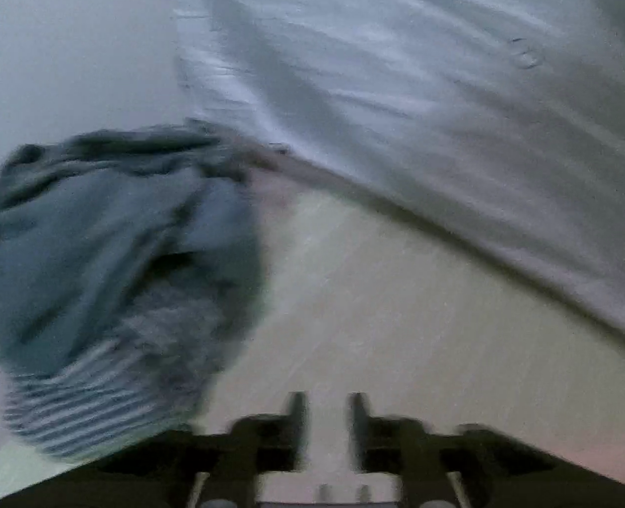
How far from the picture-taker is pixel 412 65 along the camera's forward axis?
0.327 m

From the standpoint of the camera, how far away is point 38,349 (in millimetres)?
196

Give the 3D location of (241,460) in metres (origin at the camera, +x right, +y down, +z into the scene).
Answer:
(-0.016, 0.045, 0.072)

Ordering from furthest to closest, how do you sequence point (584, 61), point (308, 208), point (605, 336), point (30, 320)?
point (308, 208) → point (605, 336) → point (584, 61) → point (30, 320)

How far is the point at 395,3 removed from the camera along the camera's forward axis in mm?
291

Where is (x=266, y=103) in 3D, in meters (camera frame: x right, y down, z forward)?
(-0.061, -0.204, 0.472)

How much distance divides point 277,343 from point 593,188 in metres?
0.319

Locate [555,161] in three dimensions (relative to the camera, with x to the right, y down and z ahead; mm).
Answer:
(221, -96, 287)

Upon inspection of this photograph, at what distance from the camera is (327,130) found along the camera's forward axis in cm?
43.3

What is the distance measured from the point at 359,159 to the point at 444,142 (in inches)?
4.22

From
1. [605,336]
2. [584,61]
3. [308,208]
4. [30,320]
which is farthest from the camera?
[308,208]

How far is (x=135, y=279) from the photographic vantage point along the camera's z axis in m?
0.227

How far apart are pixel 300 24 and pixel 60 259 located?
33.3cm

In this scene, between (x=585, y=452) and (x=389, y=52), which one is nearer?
(x=585, y=452)

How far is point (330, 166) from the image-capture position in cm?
46.1

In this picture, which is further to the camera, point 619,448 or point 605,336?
point 605,336

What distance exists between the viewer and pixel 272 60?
0.414m

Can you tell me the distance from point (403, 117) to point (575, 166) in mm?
178

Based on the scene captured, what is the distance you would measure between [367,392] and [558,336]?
0.194 metres

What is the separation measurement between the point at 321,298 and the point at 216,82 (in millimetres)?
377

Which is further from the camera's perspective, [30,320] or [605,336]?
[605,336]

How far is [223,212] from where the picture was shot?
0.875 feet

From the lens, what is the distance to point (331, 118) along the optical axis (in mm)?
420
